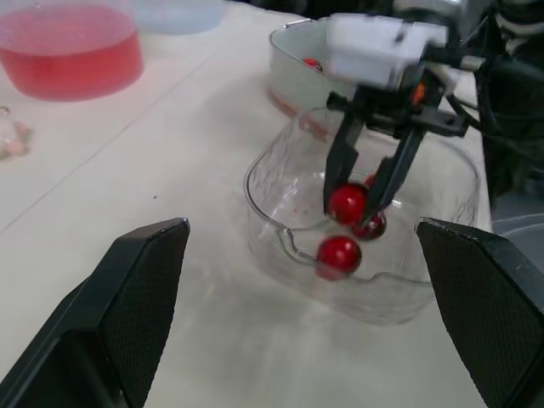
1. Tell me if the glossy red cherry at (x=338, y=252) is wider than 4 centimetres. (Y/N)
N
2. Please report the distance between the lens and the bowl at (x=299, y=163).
approximately 33.3 centimetres
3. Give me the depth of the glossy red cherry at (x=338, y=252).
approximately 22.1 centimetres
